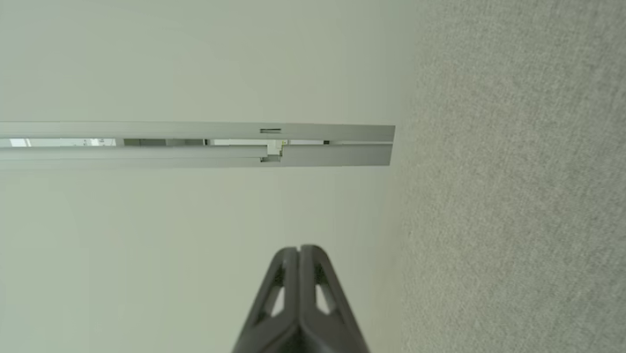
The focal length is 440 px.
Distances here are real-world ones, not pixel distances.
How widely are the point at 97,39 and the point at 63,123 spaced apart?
6.17 inches

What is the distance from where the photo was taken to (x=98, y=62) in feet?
2.230

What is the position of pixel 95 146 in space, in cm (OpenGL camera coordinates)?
(-37.5, 5.3, -73.8)

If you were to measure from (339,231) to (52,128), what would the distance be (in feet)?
1.804

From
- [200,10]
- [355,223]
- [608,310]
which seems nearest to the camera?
[608,310]

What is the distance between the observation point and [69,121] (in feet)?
2.343

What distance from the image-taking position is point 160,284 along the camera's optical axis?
88.0 cm

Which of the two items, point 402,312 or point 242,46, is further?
point 242,46

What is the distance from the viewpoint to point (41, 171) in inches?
29.26

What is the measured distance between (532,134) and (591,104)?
36mm

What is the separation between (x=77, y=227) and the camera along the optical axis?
79.8cm

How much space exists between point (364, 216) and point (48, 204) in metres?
0.596

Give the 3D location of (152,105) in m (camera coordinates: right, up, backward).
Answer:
(-0.264, 0.116, -0.719)

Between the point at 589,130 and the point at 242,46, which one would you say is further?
the point at 242,46

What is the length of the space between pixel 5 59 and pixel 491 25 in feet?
2.327

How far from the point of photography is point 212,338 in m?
0.965

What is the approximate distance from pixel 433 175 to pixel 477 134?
0.212 ft

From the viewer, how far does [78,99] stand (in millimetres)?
701

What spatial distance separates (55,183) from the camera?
0.755 meters

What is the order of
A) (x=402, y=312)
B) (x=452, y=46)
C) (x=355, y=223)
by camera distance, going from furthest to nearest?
(x=355, y=223)
(x=402, y=312)
(x=452, y=46)

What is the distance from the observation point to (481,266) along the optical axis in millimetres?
252

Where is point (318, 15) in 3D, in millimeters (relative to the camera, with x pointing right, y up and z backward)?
(8, 241, -687)

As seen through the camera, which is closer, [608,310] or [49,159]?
[608,310]
